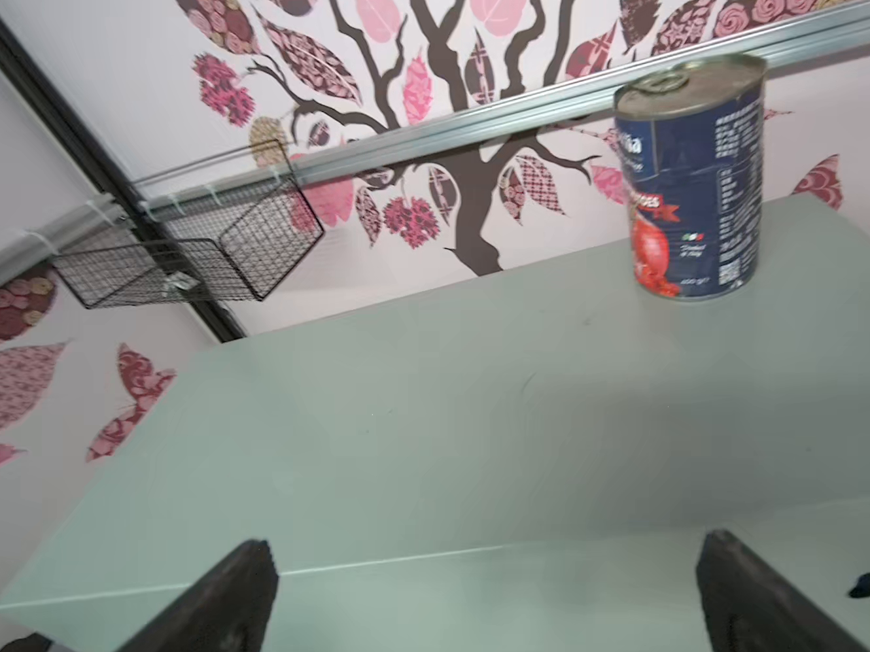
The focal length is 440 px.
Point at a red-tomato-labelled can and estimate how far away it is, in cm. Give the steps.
Pixel: (692, 111)
Opposite edges: (626, 177), (761, 177)
Apparent size = 761 - 626 = 135 px
Actual size ≈ 6.7 cm
Depth = focal length × actual size / apparent size = 440 × 6.7 / 135 = 21.8 cm
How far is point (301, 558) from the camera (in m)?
0.216
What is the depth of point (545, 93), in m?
0.443
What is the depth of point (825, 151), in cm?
44.0
